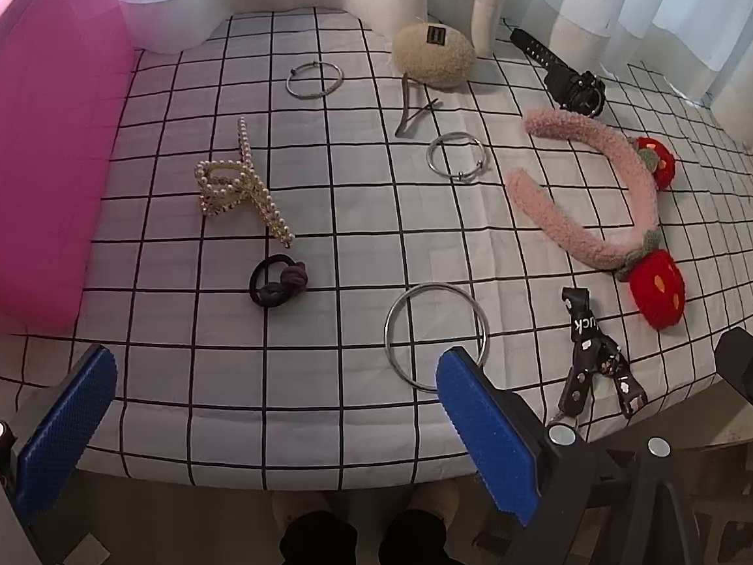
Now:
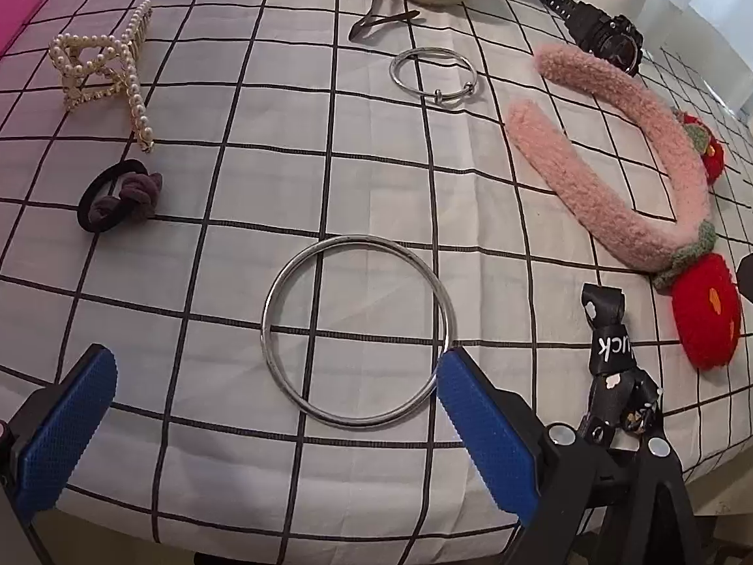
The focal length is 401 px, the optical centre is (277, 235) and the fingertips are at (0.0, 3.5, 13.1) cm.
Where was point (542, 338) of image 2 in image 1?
[539, 325]
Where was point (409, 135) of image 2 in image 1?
[446, 209]
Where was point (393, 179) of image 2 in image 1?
[441, 243]
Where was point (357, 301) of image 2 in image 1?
[432, 321]
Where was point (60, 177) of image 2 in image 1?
[221, 269]
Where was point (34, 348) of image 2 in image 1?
[241, 388]
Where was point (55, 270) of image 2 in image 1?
[242, 335]
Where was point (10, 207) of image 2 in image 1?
[184, 296]
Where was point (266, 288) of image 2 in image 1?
[383, 322]
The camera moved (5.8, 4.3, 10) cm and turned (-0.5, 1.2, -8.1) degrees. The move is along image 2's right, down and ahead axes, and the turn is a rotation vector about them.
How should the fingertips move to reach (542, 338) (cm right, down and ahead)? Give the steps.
Match in image 1: (539, 325)
Lens distortion: too large to triangulate
Estimated depth ≈ 13.7 cm
Right of the camera ≈ 11.0 cm
Down from the camera ≈ 4.3 cm
From the fingertips = (right, down, depth) − fingertips = (11.0, 4.3, 13.7) − (0.0, 3.5, 13.1) = (11.0, 0.8, 0.6) cm
If I closed now, would that point be between the fingertips? no
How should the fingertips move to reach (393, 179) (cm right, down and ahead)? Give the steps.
Match in image 1: (441, 243)
Lens distortion: small
Corrected for the turn = (441, 243) rotated by (0.5, -1.2, 8.1) degrees = (429, 262)
Shift in y = 262 − 179 = 83 px
Pixels from centre = 262 − 235 = 27 px
Depth = (focal length × move down − pixels from centre × move ahead) / shift = (401 × 4.3 − 27 × 10) / 83 = (1724.3 − 270) / 83 = 1454.3 / 83 = 17.5 cm
Right of the camera = (x − centre x) × depth / focal length = (393 − 277) × 17.5 / 401 = 5.1 cm
Down from the camera = (y − centre y) × depth / focal length = (179 − 235) × 17.5 / 401 = -2.4 cm
From the fingertips = (right, down, depth) − fingertips = (5.1, -2.4, 17.5) − (0.0, 3.5, 13.1) = (5.1, -5.9, 4.4) cm
If I closed now, would that point be between the fingertips? no
